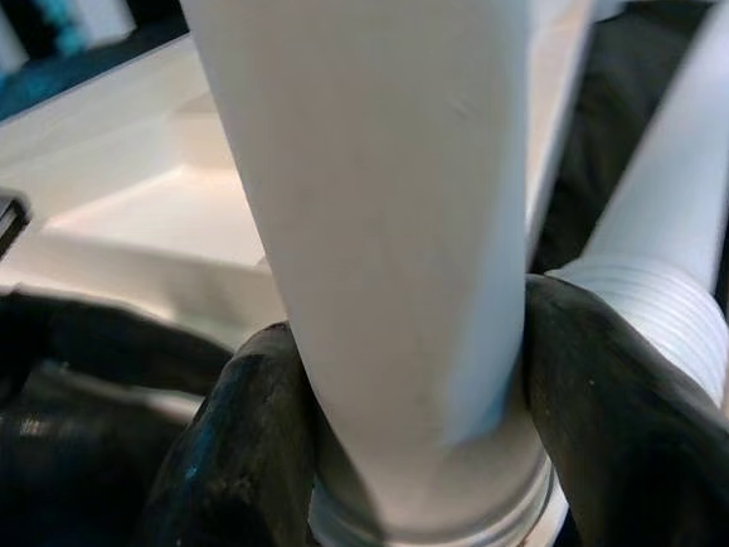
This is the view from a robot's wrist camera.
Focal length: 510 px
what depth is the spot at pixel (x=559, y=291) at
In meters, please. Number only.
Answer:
0.08
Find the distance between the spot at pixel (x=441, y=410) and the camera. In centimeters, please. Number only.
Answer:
7
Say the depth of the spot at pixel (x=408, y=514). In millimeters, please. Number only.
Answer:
81
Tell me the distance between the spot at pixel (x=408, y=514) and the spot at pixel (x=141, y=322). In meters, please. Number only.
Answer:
0.09
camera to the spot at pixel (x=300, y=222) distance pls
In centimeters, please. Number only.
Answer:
6
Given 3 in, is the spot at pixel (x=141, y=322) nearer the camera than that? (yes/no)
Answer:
No.
